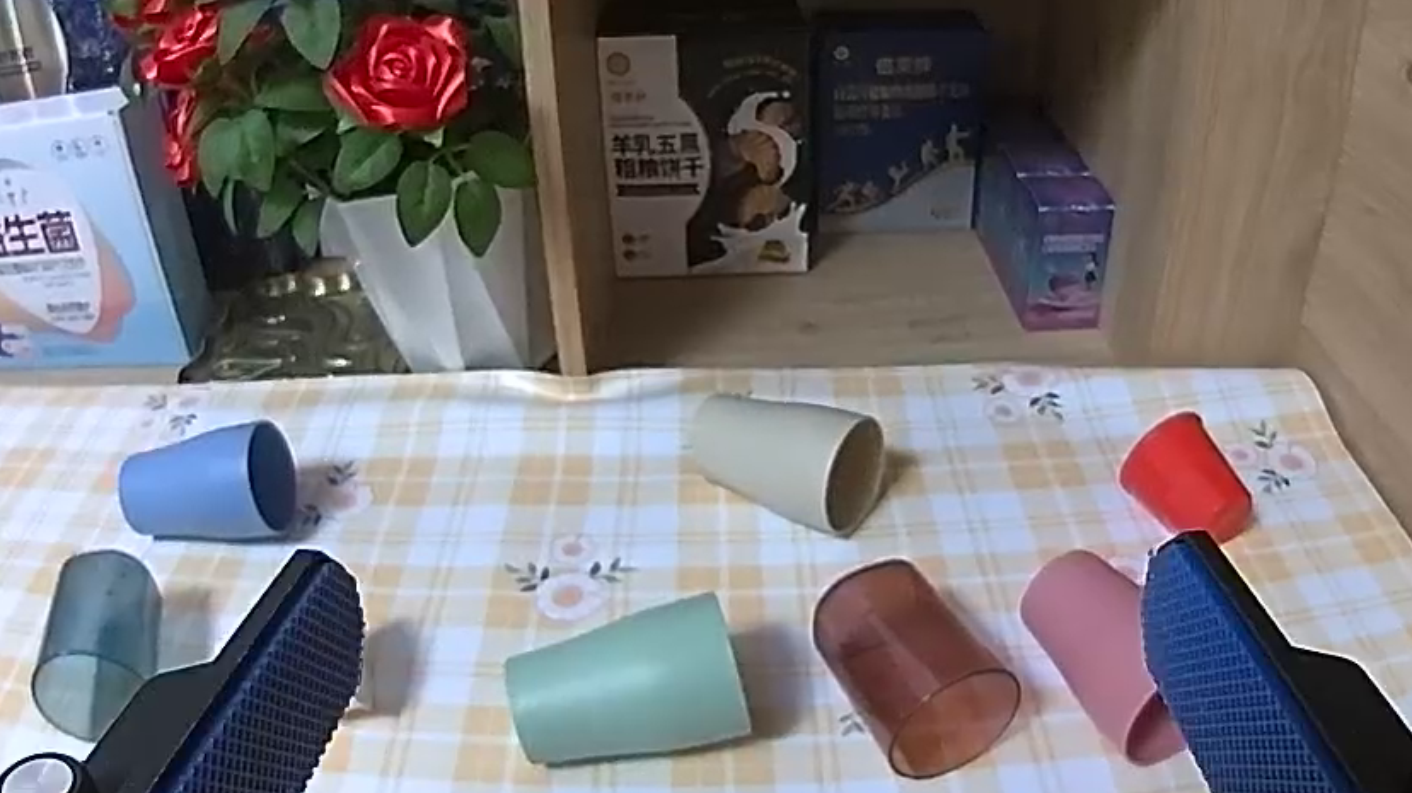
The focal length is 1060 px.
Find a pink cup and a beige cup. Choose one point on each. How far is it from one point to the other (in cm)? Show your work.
Pink cup: at (1092, 652), depth ≈ 45.9 cm
Beige cup: at (788, 461), depth ≈ 58.7 cm
Offset across the image ≈ 15.8 cm
Depth offset = 58.7 - 45.9 = 12.8 cm
Distance = sqrt(offset across the image^2 + depth offset^2) = sqrt(15.8^2 + 12.8^2) = 20.3 cm
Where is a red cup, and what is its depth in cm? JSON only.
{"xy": [1187, 473], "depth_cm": 56.7}
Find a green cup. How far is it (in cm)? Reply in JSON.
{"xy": [624, 683], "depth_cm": 44.2}
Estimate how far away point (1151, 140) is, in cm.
71.4
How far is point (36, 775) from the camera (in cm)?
6.7
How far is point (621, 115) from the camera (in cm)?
84.8
